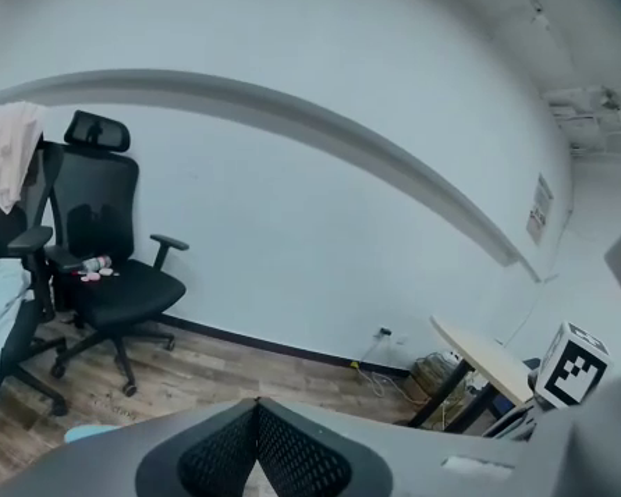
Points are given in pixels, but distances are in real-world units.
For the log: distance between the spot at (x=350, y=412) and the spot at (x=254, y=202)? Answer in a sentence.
The real-world distance between the spot at (x=350, y=412) and the spot at (x=254, y=202) is approximately 140.5 centimeters.

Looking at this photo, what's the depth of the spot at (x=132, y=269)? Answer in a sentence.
From the lens, the spot at (x=132, y=269) is about 84.7 centimeters away.

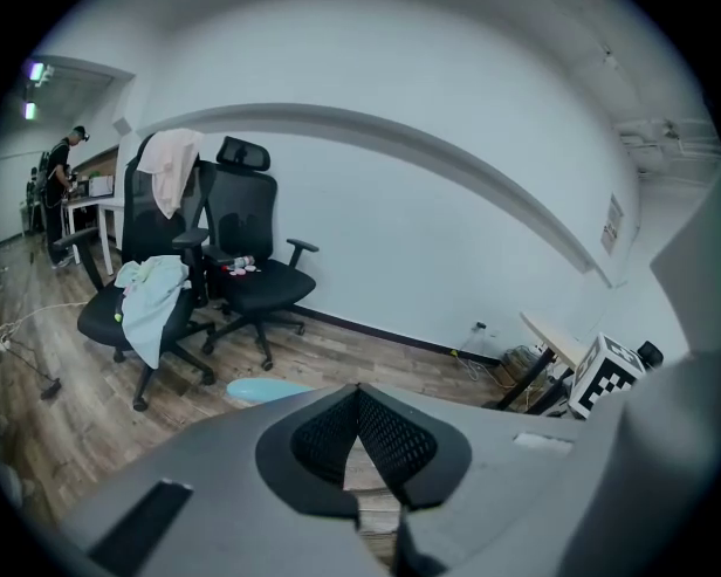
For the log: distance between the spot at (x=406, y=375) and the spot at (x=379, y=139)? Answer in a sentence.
The real-world distance between the spot at (x=406, y=375) and the spot at (x=379, y=139) is approximately 162.0 centimeters.

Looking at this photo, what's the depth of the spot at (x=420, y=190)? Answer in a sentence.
From the lens, the spot at (x=420, y=190) is about 104.9 centimeters away.

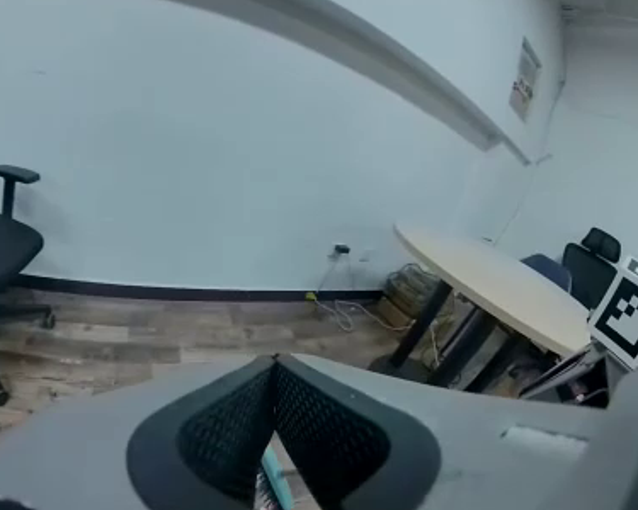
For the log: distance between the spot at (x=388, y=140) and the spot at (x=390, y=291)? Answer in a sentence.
The real-world distance between the spot at (x=388, y=140) and the spot at (x=390, y=291) is approximately 107.2 centimeters.

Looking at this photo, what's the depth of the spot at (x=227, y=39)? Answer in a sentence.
From the lens, the spot at (x=227, y=39) is about 72.3 centimeters away.

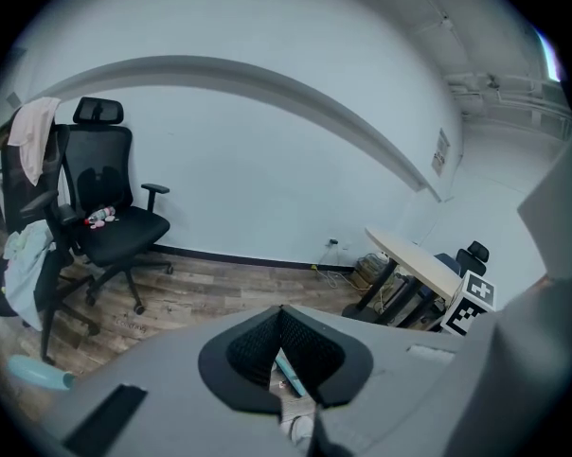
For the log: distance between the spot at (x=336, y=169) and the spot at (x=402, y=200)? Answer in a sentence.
The real-world distance between the spot at (x=336, y=169) and the spot at (x=402, y=200) is approximately 109.2 centimeters.

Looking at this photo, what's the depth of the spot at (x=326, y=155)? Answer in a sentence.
From the lens, the spot at (x=326, y=155) is about 105.7 centimeters away.

